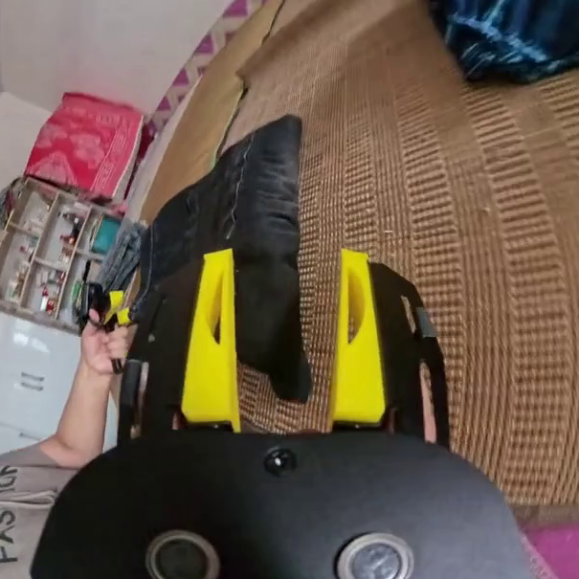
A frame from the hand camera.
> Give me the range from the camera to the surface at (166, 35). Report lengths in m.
1.253m
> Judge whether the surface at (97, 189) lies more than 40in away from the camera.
yes
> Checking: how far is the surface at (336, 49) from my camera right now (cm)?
29.9cm
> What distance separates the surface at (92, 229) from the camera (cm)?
221.6cm
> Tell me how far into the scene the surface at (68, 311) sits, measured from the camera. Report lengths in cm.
208.4cm
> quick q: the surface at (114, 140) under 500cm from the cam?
yes
